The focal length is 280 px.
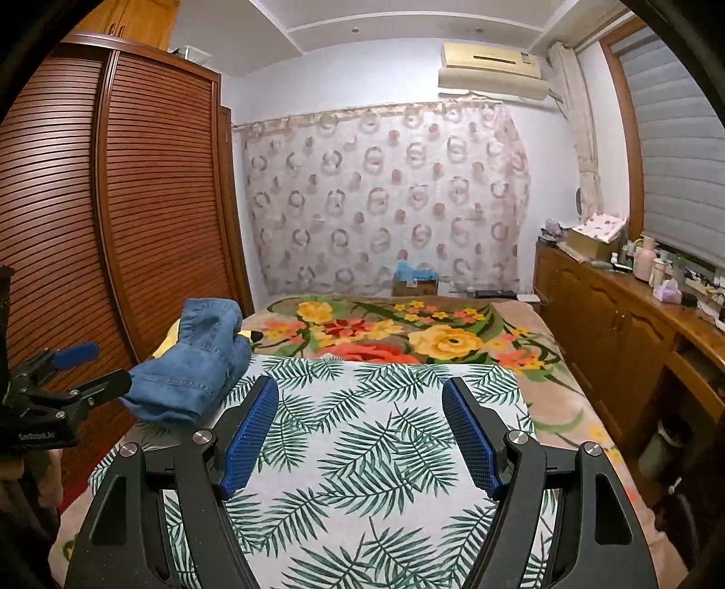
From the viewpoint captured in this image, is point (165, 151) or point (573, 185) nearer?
point (165, 151)

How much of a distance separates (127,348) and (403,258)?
6.261 ft

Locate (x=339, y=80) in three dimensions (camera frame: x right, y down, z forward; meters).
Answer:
(-0.151, -1.838, 1.647)

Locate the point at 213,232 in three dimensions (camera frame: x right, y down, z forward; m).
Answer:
(-0.651, -0.356, 1.091)

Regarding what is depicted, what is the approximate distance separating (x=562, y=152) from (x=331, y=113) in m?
1.918

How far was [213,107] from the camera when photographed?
0.917 metres

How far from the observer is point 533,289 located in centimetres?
197.3

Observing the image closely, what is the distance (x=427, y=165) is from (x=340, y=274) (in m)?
1.120

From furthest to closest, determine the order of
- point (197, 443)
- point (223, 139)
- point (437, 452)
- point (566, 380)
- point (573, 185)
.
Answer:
point (573, 185) > point (223, 139) > point (566, 380) > point (437, 452) > point (197, 443)

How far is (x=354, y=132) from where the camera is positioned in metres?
1.811

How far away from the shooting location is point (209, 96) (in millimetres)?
863

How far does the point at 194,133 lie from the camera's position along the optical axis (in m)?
0.845

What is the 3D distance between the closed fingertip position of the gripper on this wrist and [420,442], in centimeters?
23.9

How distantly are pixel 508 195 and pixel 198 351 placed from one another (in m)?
2.205

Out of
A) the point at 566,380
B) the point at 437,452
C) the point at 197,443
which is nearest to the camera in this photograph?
the point at 197,443

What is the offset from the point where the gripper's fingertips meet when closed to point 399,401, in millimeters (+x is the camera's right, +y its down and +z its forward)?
(60, 97, 263)

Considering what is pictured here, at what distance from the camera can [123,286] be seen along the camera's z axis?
2.106ft

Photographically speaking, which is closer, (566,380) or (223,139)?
(566,380)

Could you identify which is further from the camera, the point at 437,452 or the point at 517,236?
the point at 517,236

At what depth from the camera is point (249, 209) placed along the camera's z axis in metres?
2.137

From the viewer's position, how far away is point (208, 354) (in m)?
0.406

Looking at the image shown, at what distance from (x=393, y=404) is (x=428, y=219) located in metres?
1.869

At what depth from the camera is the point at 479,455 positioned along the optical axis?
84mm

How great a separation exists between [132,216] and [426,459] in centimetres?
101.6

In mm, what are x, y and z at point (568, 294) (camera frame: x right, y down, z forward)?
(1370, -112, 1432)

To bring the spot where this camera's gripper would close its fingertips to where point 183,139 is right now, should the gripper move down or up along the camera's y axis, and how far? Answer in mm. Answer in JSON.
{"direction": "up", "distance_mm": 728}

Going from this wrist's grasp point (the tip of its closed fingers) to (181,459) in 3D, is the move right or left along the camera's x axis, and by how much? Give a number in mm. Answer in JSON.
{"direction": "left", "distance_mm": 58}
